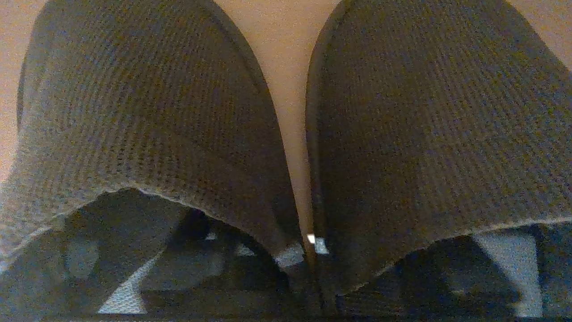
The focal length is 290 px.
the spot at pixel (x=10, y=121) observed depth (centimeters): 12.8
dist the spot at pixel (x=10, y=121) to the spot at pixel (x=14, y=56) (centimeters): 3.4
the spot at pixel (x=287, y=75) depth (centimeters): 14.7
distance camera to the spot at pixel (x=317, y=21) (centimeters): 15.4
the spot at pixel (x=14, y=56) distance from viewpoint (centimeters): 13.6
